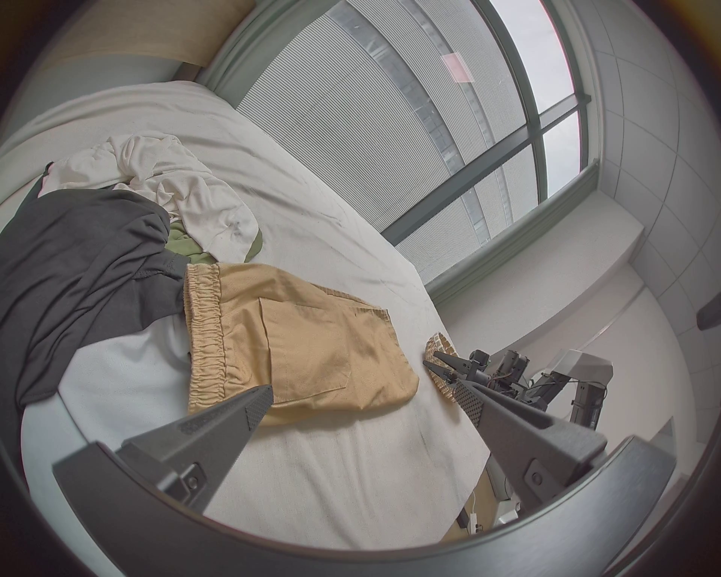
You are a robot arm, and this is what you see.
Of pixel 455,198 and pixel 456,440, which has the smaller depth? Tell me briefly. Looks like pixel 456,440.
Estimate the distance that separates pixel 488,320 and pixel 400,269. Tell me briefly. The distance is about 135.9 centimeters.
whats closer to the camera pixel 400,269 or pixel 386,313
Tell me briefly. Pixel 386,313, it seems.
I'd like the distance from the camera to pixel 431,219. Tell me briefly. Approximately 141.3 centimeters.
Does pixel 310,450 sit beyond the 10 centimeters mark from the camera? Yes or no? yes
how far away is pixel 488,320 from the camera in this shot
Tell me briefly. Around 179.6 centimeters.
